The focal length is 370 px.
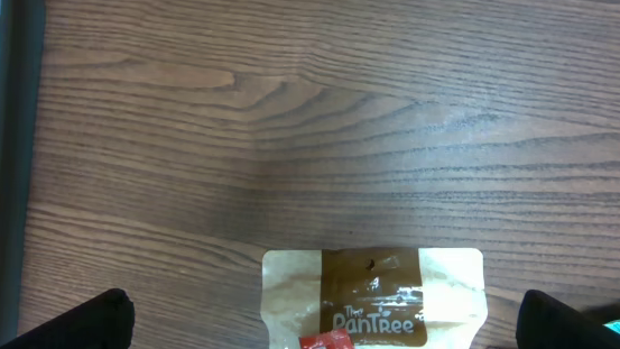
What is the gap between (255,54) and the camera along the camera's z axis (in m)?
0.266

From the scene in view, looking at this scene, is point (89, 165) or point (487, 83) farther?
point (89, 165)

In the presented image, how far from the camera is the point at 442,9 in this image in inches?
9.71

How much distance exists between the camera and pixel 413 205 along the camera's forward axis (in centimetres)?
25.4

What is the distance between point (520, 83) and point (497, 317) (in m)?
0.162

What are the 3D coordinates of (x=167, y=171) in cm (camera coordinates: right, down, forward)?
(-10.7, -0.2, 27.8)

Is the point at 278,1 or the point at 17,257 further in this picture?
the point at 17,257

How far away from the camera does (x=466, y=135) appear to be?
0.812 ft

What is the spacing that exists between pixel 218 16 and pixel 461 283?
25.6 cm

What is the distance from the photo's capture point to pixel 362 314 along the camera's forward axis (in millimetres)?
241

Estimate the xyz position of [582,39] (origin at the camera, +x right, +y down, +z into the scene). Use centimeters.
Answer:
(18.0, -8.9, 23.5)

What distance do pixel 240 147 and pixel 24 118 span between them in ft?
0.538

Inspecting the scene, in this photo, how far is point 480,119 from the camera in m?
0.246

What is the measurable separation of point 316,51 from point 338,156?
3.00 inches

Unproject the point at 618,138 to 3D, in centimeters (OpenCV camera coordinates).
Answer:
(20.5, -2.4, 23.4)

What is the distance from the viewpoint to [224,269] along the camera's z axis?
0.903 feet

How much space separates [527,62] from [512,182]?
8.1 centimetres

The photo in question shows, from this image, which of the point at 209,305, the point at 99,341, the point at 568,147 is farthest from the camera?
the point at 209,305

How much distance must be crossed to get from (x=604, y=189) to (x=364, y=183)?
0.527 feet

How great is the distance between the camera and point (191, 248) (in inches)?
10.95

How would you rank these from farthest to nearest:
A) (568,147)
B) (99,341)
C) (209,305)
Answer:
(209,305) → (568,147) → (99,341)

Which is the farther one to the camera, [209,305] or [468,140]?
[209,305]

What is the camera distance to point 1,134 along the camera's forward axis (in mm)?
251
